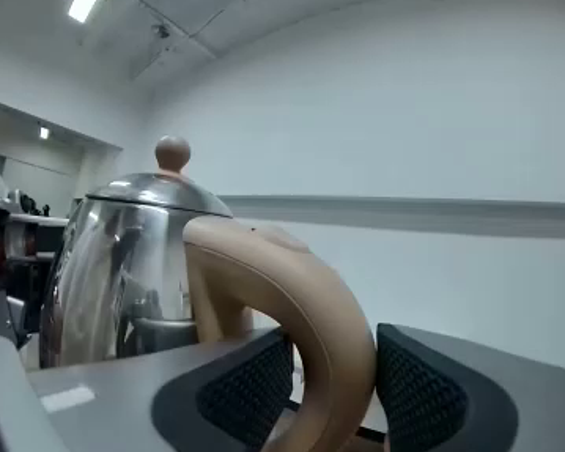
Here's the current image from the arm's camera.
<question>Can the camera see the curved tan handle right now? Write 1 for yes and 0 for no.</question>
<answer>1</answer>
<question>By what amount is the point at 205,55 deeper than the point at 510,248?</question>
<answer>1.63 m</answer>
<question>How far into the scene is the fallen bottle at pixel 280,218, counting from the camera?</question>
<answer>no fallen bottle in view</answer>
